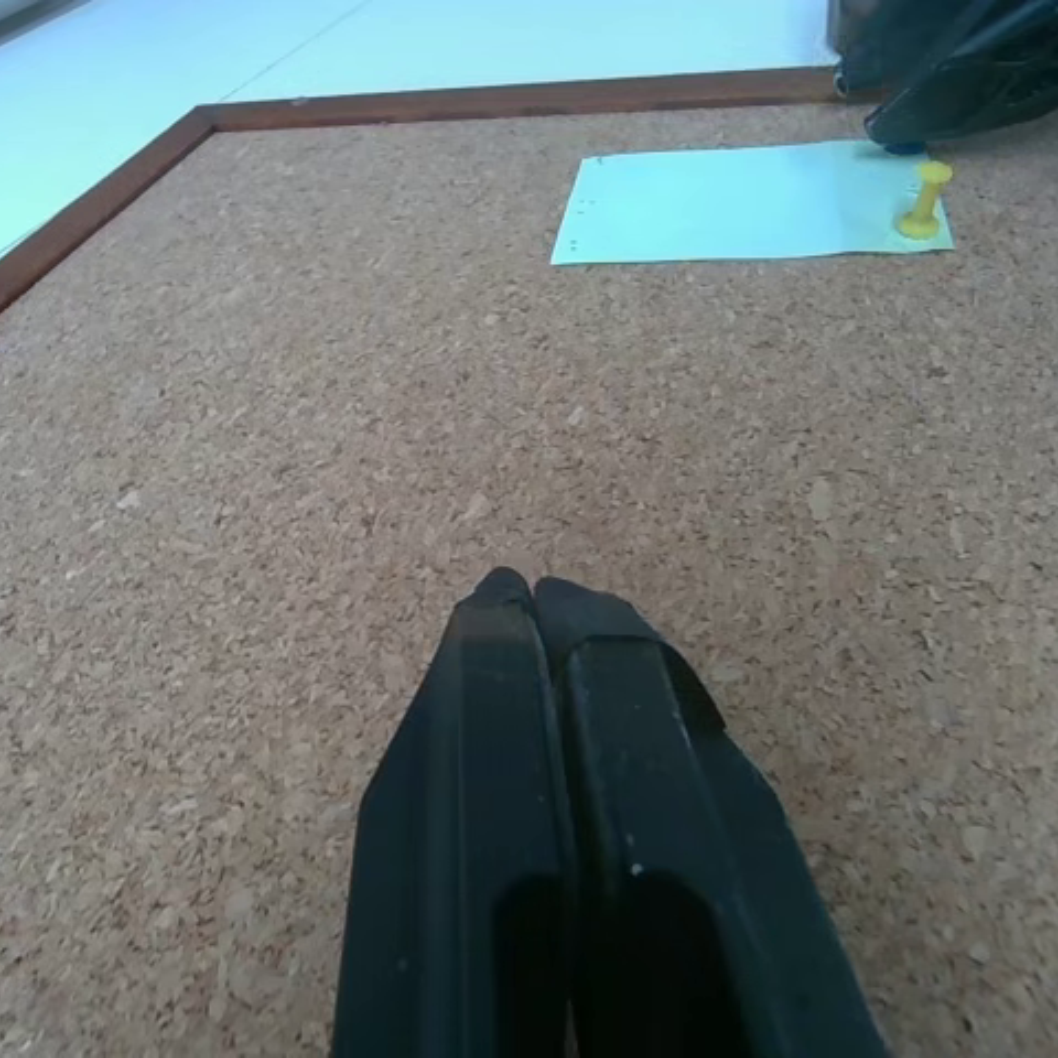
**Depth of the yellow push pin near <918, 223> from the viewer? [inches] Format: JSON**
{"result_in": 6.6}

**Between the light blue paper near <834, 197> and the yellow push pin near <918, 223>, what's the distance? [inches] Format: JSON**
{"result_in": 0.8}

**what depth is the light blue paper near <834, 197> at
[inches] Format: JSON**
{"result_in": 7.2}

